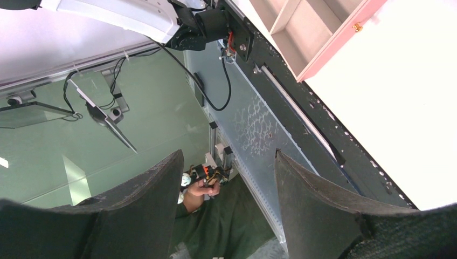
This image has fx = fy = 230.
find the forward offset of the small gold knob from the fingertips along the approach axis
Roughly is fine.

approx. 0.15 metres

Horizontal alignment with the small gold knob requires moving which way, left or right?

right

